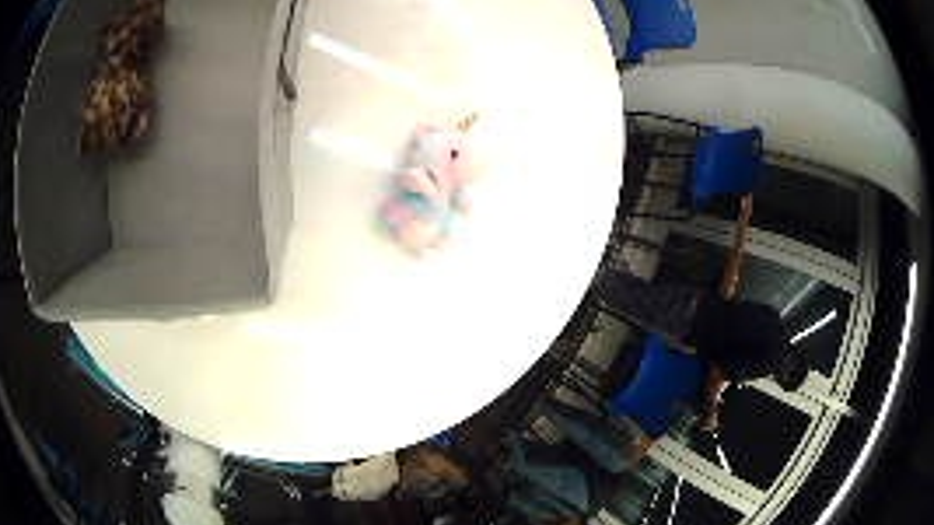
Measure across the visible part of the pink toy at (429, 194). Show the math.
Physical size ≈ 15.0 cm
Endpoints: (407, 247), (460, 124)
Size in the image = √((460 - 407)² + (247 - 124)²) = 134 px
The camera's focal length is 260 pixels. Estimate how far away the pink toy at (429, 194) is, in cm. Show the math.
Depth = focal length · physical size / size in the image = 260 · 15.0 / 134 = 29.1 cm
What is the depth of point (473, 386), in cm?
47.8
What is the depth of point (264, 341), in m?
0.270
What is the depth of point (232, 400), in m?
0.256
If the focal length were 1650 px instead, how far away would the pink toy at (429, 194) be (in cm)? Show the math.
Depth = focal length · physical size / size in the image = 1650 · 15.0 / 134 = 184.7 cm
